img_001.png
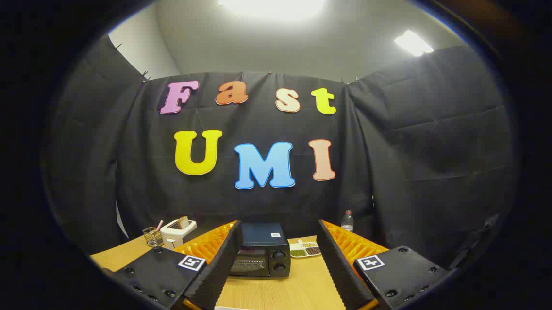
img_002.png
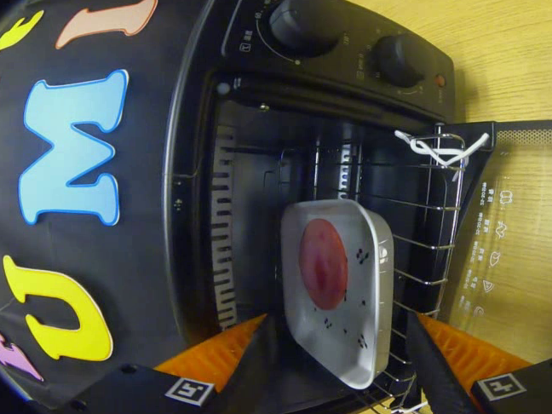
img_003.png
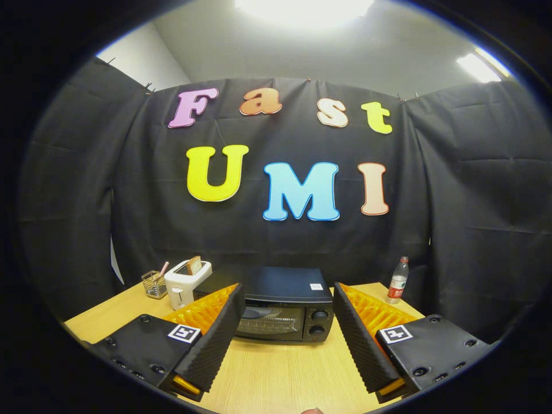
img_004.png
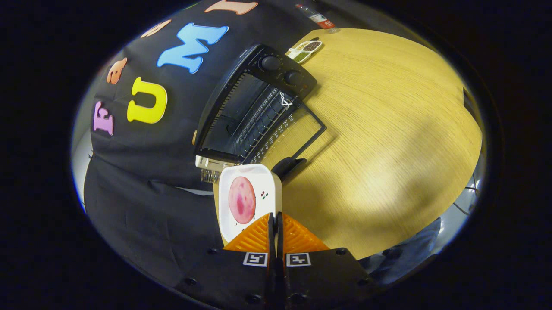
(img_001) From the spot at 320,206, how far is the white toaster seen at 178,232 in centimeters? approx. 79.4 centimeters
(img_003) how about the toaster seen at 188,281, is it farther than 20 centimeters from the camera yes
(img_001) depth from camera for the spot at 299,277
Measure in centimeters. approx. 36.9 centimeters
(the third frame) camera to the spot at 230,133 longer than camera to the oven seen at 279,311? yes
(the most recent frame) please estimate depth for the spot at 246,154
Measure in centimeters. approx. 38.6 centimeters
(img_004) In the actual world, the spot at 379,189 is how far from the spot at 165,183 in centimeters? approx. 129.6 centimeters
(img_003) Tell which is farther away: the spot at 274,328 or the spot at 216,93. the spot at 216,93
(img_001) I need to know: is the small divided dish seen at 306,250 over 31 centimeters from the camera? yes
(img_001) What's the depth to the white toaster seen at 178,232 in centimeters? approx. 45.0 centimeters
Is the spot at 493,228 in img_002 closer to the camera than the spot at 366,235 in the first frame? yes
